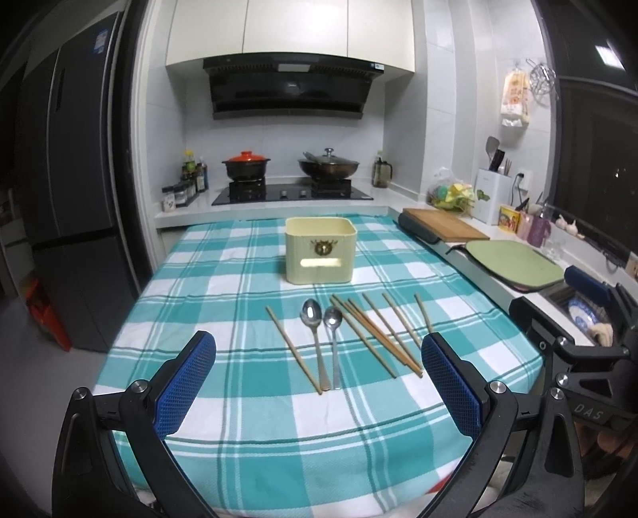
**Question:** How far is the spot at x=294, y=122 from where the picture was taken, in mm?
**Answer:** 1307 mm

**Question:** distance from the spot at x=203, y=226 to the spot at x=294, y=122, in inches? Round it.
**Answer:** 34 in

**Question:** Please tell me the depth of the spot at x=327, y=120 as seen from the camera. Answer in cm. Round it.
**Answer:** 134 cm

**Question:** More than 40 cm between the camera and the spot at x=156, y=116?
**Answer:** Yes

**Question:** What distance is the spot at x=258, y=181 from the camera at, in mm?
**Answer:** 1171 mm

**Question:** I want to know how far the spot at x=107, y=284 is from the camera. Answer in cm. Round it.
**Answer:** 87 cm

